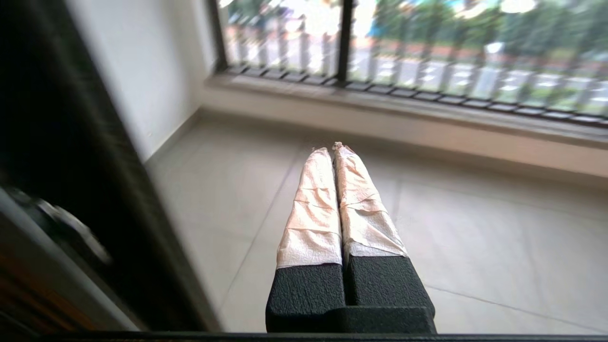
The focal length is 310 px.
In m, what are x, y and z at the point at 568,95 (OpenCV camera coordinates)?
(1.308, -0.412, 1.498)

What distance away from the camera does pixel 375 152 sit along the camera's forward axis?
6.012ft

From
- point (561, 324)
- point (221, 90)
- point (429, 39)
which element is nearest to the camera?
point (561, 324)

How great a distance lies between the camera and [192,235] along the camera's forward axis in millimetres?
1420

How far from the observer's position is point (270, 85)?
181.3 centimetres

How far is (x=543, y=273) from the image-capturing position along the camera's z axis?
1.293 meters

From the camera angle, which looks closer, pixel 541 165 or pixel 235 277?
pixel 235 277

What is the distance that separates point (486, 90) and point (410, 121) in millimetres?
408

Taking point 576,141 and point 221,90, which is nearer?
point 576,141

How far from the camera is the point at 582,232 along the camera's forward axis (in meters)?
1.441

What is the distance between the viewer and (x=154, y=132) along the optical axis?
1708mm

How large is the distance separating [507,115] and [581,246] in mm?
706

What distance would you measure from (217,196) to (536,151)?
1.698m

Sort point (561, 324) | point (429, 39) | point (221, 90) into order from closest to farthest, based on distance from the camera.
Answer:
point (561, 324)
point (429, 39)
point (221, 90)

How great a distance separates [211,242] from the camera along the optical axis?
139.9 centimetres

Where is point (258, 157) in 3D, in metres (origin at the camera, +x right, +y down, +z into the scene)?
(-0.265, -0.120, 1.797)

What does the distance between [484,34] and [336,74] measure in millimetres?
750

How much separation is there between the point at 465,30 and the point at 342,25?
58.5 cm

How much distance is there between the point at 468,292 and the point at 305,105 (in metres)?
1.247

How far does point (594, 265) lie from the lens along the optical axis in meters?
1.323

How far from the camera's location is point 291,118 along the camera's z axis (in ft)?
6.290

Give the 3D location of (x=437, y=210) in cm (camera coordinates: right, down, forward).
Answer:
(66.5, 16.1, 153.0)

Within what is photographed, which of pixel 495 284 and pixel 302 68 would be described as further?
pixel 302 68
